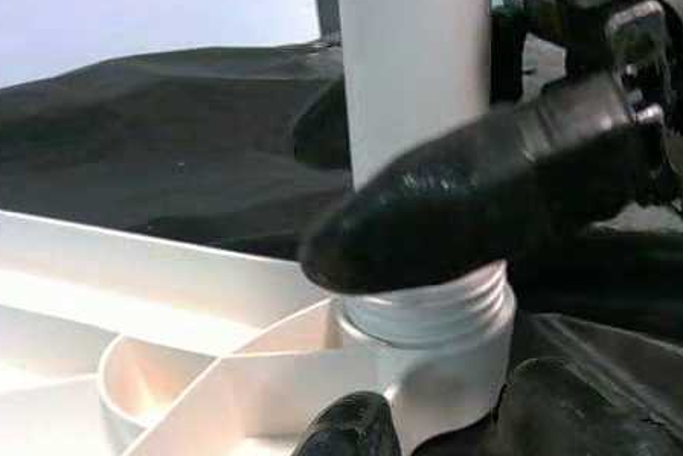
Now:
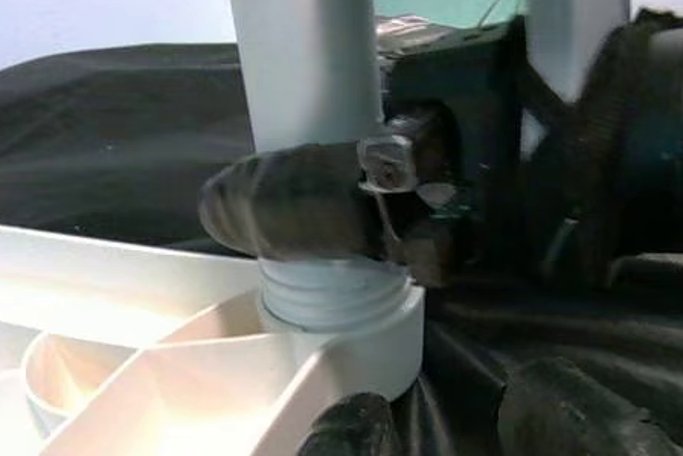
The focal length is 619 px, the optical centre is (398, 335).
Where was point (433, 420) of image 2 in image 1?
hidden
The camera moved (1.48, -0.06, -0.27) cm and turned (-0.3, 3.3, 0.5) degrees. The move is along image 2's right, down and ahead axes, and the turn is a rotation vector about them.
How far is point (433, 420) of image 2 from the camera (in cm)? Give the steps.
Match in image 1: hidden, so can't triangulate
Estimated depth: about 17.9 cm
